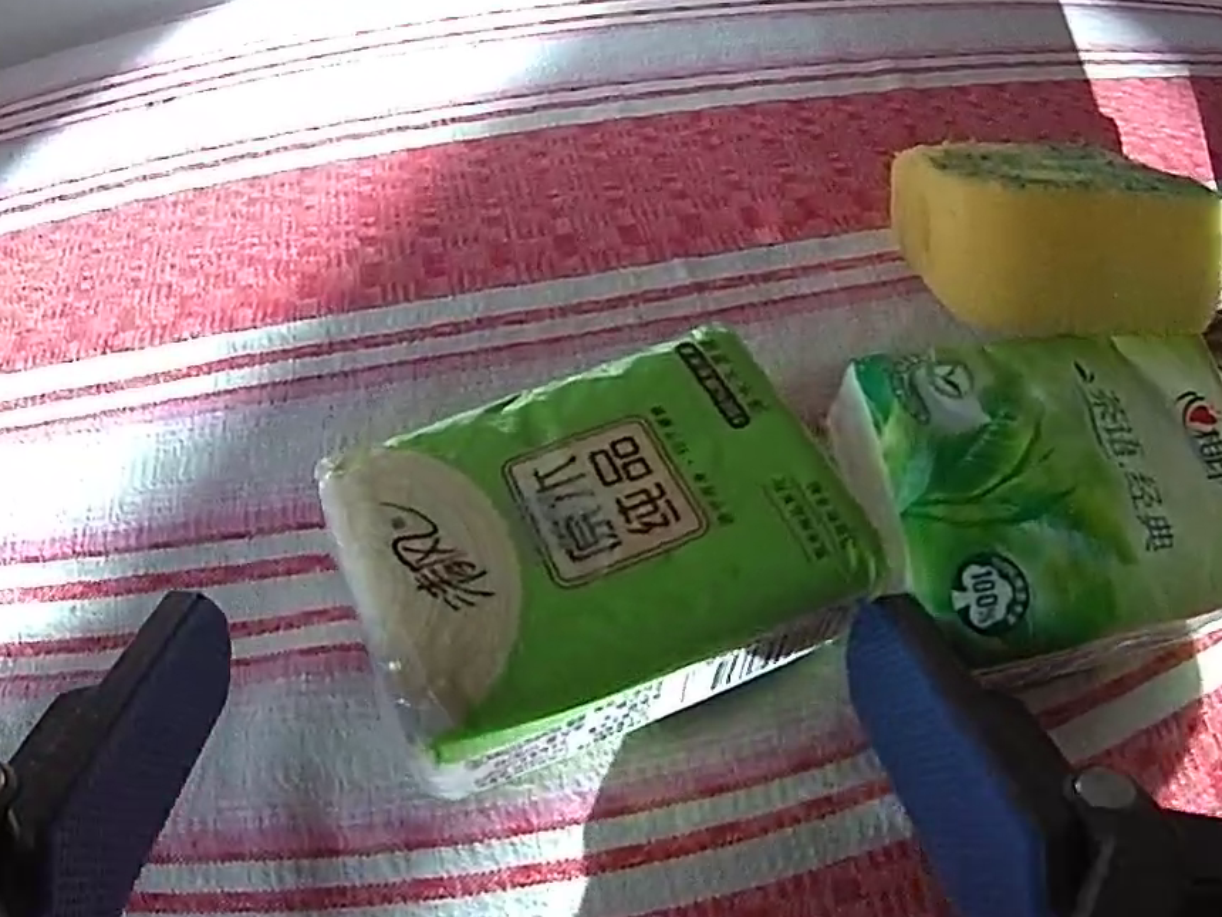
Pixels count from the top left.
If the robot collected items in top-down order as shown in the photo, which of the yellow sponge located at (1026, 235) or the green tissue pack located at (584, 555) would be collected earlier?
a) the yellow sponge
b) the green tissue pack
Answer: a)
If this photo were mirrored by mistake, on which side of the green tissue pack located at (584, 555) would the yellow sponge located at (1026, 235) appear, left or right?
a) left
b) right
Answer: a)
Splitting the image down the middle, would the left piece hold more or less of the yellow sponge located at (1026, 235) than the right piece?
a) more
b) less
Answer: b)
